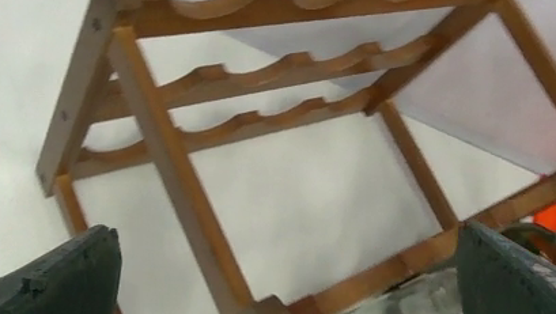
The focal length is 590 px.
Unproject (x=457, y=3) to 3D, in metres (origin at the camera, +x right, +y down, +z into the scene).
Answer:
(0.171, -0.147, 0.557)

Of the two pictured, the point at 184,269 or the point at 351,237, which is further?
the point at 351,237

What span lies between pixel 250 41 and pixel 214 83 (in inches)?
10.02

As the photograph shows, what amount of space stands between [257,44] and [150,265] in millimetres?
318

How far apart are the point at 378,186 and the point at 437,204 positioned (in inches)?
2.90

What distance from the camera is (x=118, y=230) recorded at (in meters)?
0.549

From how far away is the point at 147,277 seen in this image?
54.0cm

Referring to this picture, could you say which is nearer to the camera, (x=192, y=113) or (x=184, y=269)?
(x=184, y=269)

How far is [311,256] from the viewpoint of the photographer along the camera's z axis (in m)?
0.634

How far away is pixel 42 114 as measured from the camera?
0.564m

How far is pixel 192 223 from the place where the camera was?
0.314 m

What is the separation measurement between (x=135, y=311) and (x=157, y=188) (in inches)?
4.92

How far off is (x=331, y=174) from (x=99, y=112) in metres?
0.328

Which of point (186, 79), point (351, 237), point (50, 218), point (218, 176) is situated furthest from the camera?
point (351, 237)

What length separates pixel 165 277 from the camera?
21.58 inches

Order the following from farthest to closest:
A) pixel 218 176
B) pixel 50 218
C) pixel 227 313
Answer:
1. pixel 218 176
2. pixel 50 218
3. pixel 227 313

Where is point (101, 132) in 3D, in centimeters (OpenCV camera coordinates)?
(-17.3, -2.4, 58.0)

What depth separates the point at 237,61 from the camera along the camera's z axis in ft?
2.336

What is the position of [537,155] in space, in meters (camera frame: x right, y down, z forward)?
(0.398, -0.002, 0.889)

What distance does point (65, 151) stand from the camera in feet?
1.514

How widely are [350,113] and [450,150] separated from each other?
0.566 ft

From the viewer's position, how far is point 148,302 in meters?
0.531

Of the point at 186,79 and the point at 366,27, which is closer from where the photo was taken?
the point at 186,79
